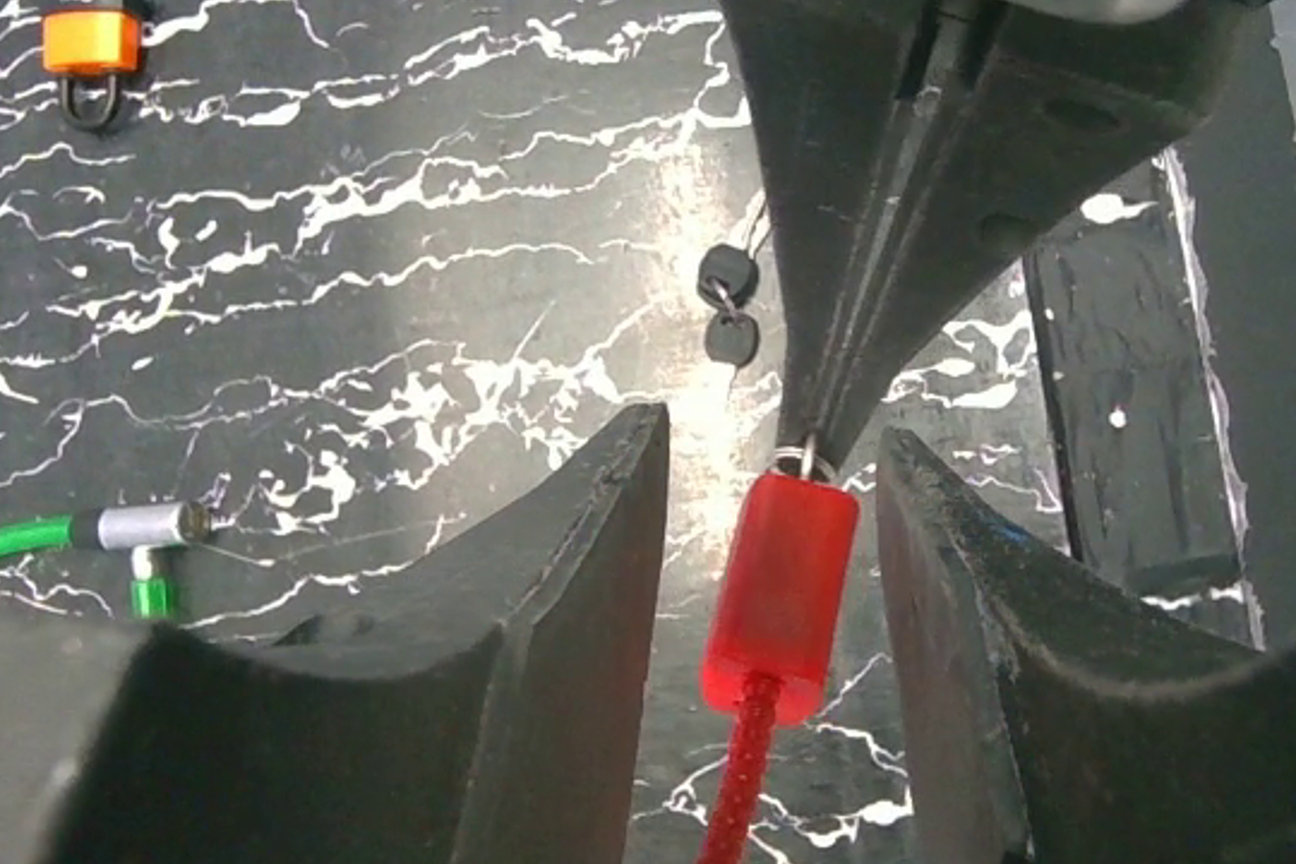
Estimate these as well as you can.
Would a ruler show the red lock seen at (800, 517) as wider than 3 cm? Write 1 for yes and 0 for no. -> 0
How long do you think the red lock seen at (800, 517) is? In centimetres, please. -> ~2.9 cm
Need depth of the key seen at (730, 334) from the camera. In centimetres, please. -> ~45.3 cm
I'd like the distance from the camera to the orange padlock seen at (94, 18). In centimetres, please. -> ~49.8 cm
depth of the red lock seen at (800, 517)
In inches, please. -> ~6.2 in
